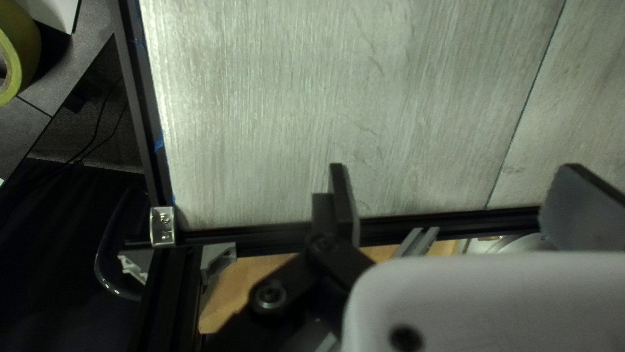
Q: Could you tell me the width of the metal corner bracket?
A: 2.1 cm.
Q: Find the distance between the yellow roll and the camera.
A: 31.3 cm.
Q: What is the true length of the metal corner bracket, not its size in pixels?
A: 3.5 cm.
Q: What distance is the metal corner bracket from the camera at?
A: 30.4 cm.
